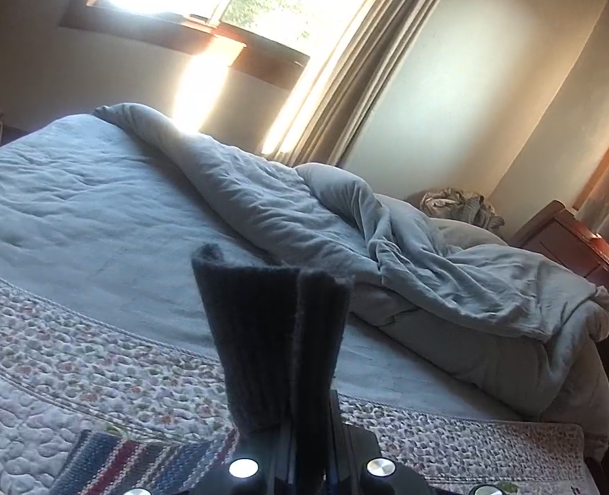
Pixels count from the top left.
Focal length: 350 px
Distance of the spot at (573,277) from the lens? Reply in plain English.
Its depth is about 90 cm.

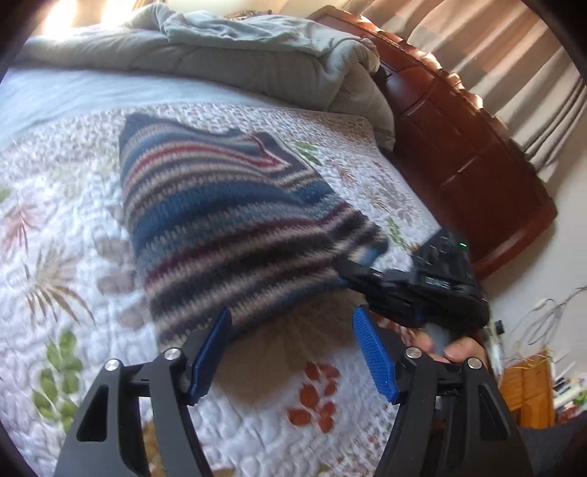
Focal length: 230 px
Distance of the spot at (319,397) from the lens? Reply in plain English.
Its depth is about 19 cm.

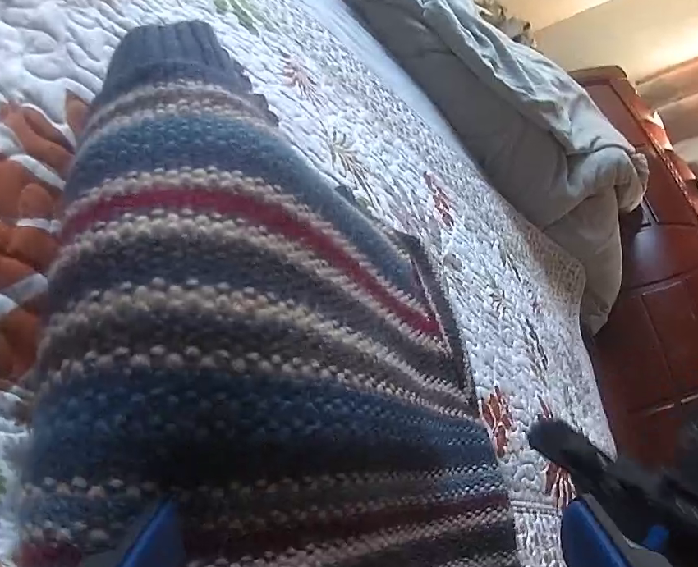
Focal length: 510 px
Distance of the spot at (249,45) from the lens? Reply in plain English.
Its depth is about 42 cm.

